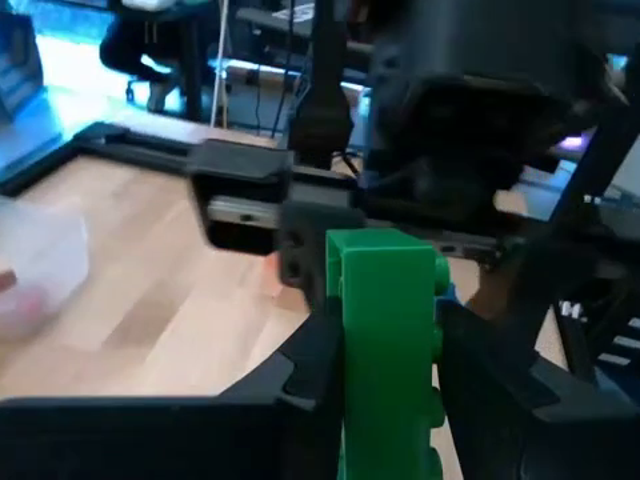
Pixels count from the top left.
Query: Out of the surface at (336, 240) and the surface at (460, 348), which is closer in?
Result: the surface at (460, 348)
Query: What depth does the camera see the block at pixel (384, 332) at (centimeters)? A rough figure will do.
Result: ~9 cm
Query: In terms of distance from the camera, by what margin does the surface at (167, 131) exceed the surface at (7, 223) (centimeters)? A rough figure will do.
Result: ~28 cm
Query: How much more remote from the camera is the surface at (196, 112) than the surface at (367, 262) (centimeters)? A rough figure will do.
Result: ~228 cm
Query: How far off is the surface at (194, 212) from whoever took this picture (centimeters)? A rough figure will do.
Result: ~60 cm
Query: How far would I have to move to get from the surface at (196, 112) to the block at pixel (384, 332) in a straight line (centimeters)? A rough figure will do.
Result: ~248 cm
